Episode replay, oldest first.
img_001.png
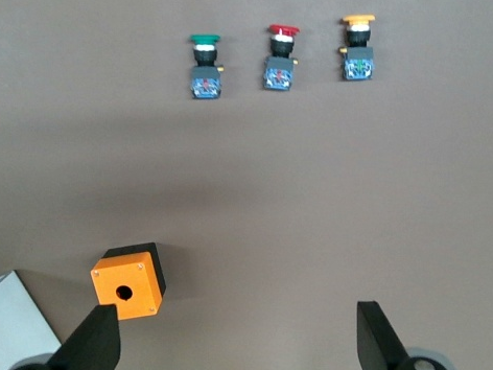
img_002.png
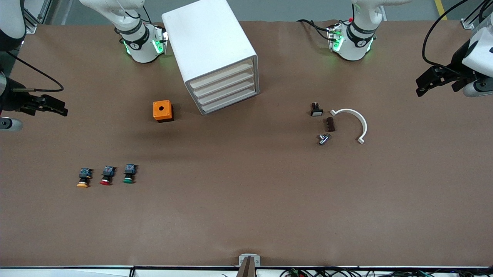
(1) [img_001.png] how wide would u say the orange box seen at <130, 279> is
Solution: Roughly 89 mm.
